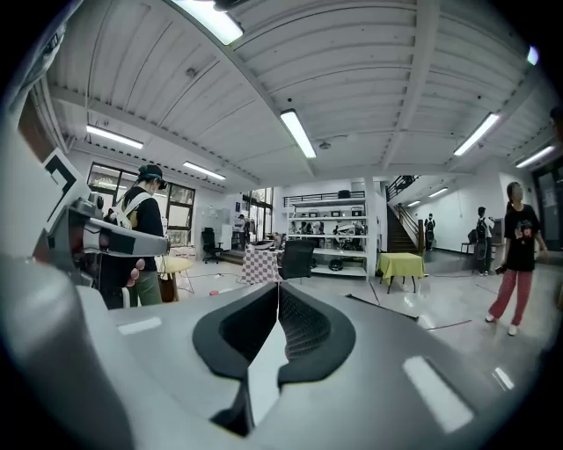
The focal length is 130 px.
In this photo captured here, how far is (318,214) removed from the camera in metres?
3.42

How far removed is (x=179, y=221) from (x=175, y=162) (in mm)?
2069

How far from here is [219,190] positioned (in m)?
5.14

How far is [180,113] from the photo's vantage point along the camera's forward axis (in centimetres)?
153.9

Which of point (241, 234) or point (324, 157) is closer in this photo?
point (324, 157)

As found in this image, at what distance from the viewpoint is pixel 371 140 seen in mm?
2126

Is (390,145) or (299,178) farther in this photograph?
(299,178)

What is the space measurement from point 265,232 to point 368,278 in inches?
168.34

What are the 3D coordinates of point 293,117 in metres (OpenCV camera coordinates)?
(0.186, -1.323, 1.456)

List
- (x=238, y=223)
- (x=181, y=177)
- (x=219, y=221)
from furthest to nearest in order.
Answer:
(x=238, y=223) > (x=219, y=221) > (x=181, y=177)

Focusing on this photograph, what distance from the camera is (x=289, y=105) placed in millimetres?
1589

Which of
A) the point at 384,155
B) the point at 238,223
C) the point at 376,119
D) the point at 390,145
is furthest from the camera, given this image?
the point at 238,223

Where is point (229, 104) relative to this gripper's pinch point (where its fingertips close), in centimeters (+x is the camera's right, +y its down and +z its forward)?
(-74.7, -179.8, 144.1)

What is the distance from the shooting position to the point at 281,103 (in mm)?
1563

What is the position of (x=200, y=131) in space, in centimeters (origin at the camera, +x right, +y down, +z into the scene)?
(-153.2, -171.1, 205.8)

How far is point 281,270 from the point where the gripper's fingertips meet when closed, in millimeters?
1960

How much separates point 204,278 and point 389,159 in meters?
4.99

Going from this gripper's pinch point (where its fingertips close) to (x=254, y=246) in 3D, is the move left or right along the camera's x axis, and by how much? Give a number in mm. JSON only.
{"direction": "left", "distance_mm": 426}

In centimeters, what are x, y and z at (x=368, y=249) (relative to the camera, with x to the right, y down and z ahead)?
(222.0, 74.8, 288.1)

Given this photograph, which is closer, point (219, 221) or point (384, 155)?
point (384, 155)

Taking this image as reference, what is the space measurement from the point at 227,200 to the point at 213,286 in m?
4.08

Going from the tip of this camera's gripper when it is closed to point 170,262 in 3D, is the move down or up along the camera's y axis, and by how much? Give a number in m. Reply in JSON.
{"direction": "down", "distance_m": 0.415}

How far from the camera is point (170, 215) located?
3810 mm

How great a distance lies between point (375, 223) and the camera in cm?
290.1

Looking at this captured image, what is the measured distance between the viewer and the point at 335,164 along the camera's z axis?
10.996 ft

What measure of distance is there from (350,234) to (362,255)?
2.103ft

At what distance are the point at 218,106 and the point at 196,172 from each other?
9.773ft
